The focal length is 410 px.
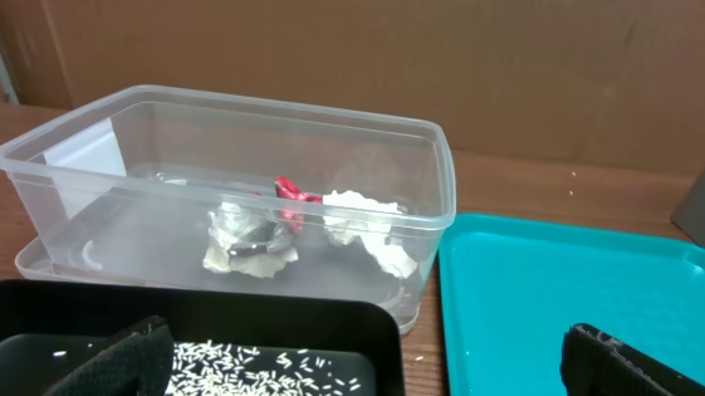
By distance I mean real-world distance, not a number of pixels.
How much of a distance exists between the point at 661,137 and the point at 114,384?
0.725 metres

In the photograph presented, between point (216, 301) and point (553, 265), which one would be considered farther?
point (553, 265)

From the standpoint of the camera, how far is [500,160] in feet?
1.965

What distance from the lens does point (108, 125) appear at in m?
0.379

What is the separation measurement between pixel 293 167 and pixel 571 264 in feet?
0.979

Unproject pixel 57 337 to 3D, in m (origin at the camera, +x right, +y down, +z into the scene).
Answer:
(-0.195, 0.092, 0.276)

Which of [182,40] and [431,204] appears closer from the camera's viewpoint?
[431,204]

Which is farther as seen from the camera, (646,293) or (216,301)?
(646,293)

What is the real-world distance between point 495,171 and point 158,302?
45.2cm

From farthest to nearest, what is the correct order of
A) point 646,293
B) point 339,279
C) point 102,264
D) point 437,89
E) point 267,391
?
point 437,89, point 646,293, point 102,264, point 339,279, point 267,391

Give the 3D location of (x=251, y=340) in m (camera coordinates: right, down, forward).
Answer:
(-0.068, 0.097, 0.281)

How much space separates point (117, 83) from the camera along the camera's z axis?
0.626 metres

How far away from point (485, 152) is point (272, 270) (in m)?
0.437

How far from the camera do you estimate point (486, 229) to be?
42.3 cm

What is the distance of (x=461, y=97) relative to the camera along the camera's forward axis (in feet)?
1.898

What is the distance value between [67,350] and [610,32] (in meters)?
0.657

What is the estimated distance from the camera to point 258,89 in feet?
1.985

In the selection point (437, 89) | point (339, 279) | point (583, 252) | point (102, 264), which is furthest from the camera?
point (437, 89)

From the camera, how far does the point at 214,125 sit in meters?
0.426

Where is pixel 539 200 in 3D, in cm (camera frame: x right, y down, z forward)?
(23.5, 0.3, 50.3)

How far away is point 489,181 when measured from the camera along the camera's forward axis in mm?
536

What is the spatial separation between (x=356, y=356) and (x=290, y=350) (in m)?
0.045

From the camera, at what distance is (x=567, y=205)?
1.636 feet
